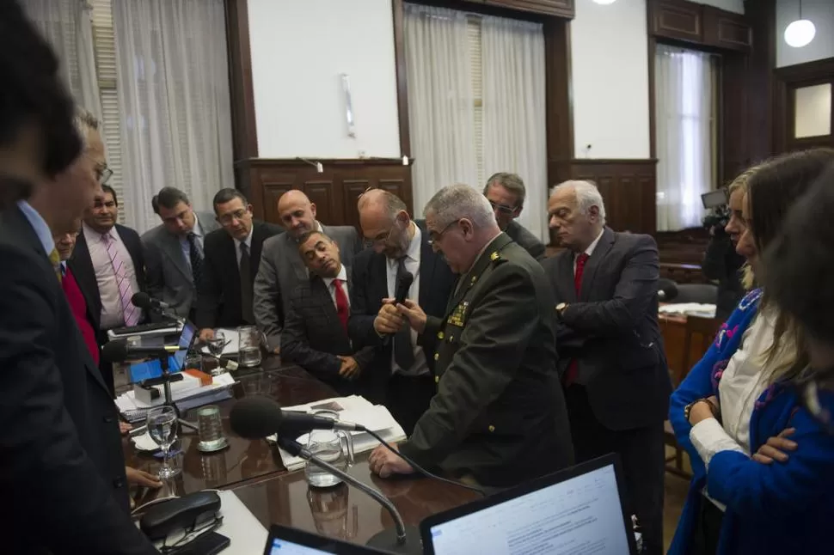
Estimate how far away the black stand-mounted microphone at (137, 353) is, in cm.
175.0
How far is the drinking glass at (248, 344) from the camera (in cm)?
266.2
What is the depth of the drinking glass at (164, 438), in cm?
159.3
